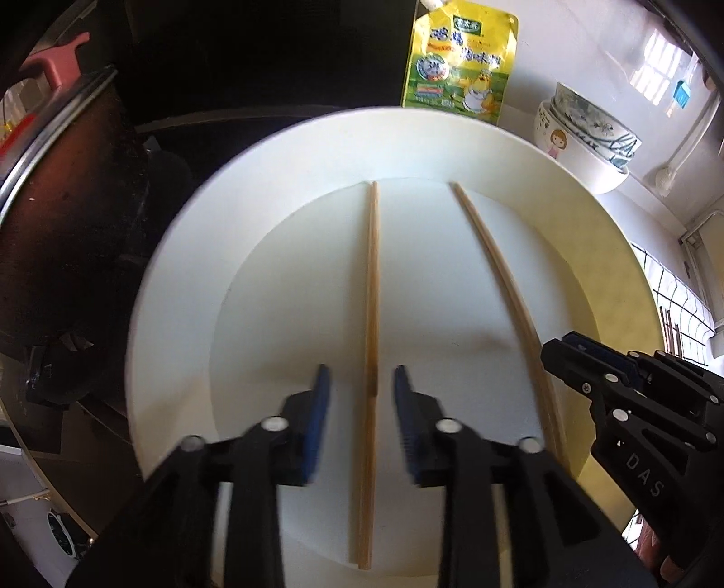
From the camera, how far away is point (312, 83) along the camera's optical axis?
234mm

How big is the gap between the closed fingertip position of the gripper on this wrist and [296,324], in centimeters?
4.4

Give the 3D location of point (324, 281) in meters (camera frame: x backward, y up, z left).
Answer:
(-0.156, 0.012, 0.021)

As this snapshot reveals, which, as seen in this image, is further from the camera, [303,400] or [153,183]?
[153,183]

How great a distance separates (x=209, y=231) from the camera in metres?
0.121

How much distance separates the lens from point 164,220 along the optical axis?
147mm

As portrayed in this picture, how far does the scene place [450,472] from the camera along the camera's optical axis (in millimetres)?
63

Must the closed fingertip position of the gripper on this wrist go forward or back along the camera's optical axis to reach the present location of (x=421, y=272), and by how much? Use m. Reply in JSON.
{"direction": "forward", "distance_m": 0.031}

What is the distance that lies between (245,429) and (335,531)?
0.230 feet

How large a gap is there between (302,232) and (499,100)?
12.03 inches

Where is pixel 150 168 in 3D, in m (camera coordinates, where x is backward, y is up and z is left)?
(-0.142, 0.099, 0.155)

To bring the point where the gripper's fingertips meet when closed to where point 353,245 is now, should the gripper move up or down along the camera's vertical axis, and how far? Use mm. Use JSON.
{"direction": "up", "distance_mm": 70}

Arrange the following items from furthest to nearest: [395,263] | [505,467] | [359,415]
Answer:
[395,263]
[359,415]
[505,467]

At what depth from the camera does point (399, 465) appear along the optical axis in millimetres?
120

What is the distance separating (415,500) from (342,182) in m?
0.199

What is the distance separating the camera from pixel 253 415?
0.125m

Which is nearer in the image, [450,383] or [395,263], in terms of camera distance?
[450,383]

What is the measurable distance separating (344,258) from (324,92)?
230mm

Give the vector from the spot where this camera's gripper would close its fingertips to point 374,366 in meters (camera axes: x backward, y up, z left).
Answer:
(-0.008, 0.003, -0.007)

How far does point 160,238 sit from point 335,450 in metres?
0.167

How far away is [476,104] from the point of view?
252mm

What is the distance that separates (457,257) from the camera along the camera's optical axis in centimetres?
16.7

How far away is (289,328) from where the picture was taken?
144 millimetres

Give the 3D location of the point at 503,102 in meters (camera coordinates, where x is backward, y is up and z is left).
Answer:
(-0.257, 0.263, -0.186)

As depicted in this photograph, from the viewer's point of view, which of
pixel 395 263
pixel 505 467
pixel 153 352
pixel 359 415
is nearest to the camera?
pixel 505 467

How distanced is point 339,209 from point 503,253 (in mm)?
116

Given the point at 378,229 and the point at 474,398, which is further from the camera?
the point at 378,229
